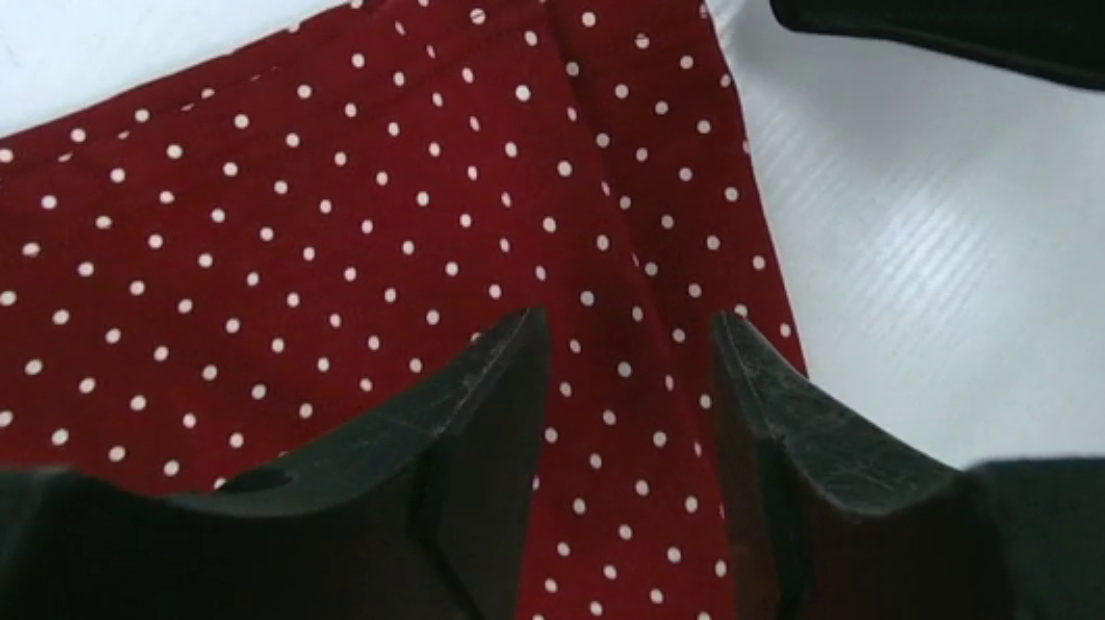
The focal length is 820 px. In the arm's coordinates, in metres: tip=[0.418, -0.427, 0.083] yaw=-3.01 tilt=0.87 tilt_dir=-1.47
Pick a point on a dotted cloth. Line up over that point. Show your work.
Dotted cloth: at (298, 246)
Where the gripper would land: (625, 300)
Offset right in the picture ≈ -0.078 m
Offset up in the picture ≈ 0.014 m
Picture right, in the arm's axes = (cos(yaw), sin(yaw)) = (cos(-3.01), sin(-3.01)) = (-0.991, -0.131)
Picture up, in the arm's axes = (-sin(yaw), cos(yaw)) = (0.131, -0.991)
Move = offset right × picture right + offset up × picture up = -0.078 × (-0.991, -0.131) + 0.014 × (0.131, -0.991) = (0.079, -0.004) m
Target = tip + move = (0.418, -0.427) + (0.079, -0.004) = (0.497, -0.431) m
Length of the move = √(0.079² + (-0.004)²) = 0.079 m
Lined up already (within 0.02 m)? 0.079 ≥ 0.02, so no
